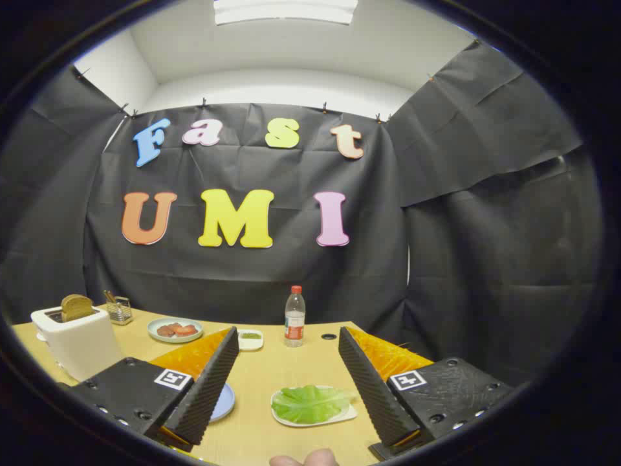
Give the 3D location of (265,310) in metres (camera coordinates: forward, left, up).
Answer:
(0.892, 0.205, -0.412)

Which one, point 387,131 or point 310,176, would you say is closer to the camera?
point 310,176

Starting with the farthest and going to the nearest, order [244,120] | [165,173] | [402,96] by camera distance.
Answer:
[402,96], [244,120], [165,173]

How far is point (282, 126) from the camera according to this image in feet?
3.491

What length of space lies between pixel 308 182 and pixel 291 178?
0.305 feet

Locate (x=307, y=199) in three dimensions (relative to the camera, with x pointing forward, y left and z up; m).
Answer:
(1.034, 0.013, 0.195)

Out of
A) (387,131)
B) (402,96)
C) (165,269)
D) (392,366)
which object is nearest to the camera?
(392,366)

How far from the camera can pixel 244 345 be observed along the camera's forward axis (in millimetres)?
523

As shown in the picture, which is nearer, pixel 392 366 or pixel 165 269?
pixel 392 366

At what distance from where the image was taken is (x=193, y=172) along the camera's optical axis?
0.917 metres

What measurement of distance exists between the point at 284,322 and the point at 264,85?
1.776 m

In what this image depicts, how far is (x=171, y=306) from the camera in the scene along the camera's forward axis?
0.768 m

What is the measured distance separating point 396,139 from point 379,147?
130 mm

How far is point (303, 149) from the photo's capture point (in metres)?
1.075

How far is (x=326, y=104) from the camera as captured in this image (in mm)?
1153

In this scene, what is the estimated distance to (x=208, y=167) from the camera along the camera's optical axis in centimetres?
94.3

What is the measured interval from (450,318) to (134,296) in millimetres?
1483

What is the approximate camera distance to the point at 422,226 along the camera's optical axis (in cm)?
92.3

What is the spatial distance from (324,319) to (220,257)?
609mm

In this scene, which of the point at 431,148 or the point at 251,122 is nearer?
the point at 431,148

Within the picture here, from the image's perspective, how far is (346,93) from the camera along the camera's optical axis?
122.1cm

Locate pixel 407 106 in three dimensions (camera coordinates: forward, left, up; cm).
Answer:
(91.8, -59.9, 87.3)

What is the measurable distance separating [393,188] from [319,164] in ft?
1.425
